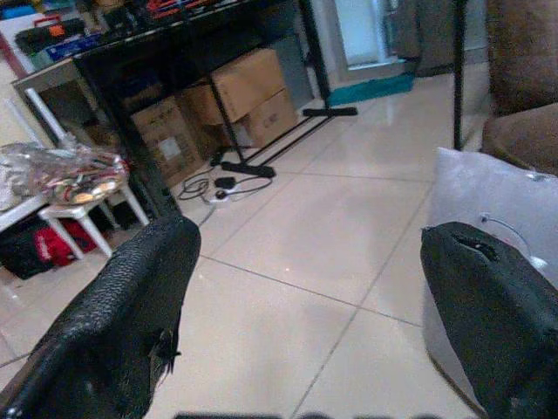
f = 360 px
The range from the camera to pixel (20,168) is 128.7 centimetres.
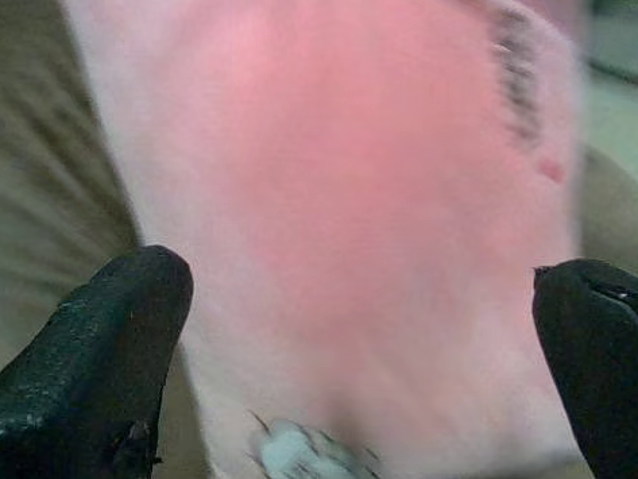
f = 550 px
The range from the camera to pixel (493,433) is 32.0 centimetres.
